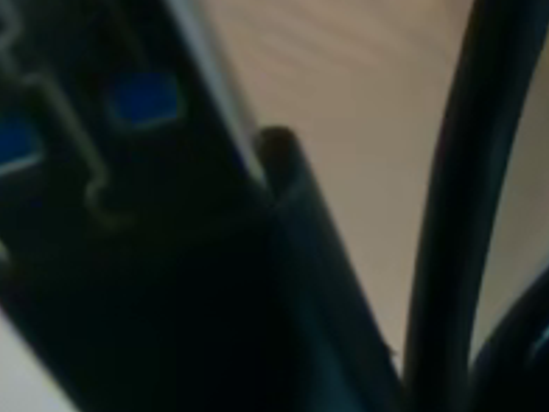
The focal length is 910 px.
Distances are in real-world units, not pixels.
Input: Please compute the straight-line distance between the point at 452,306 and the point at 382,278.
Output: approx. 238 mm
Input: How long would a straight line from the point at 424,149 to the point at 413,231 be?
Output: approx. 42 mm
Input: Does the gap between the lens and the point at 166,18 exceed 80 mm?
Output: no
Input: How far away from the viewer does the point at 452,306 sit?
Output: approx. 86 mm
Input: How far into the scene is the point at 413,231, counting from the camera?
Output: approx. 321 mm
Input: Distance of the point at 385,186 from the lens?
Output: approx. 280 mm
